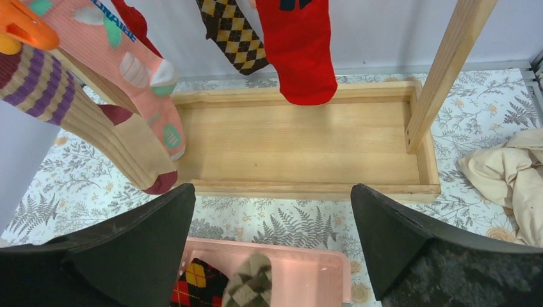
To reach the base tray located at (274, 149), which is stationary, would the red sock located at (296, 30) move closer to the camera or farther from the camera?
farther

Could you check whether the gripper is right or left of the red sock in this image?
left

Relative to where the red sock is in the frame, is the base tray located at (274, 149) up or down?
down

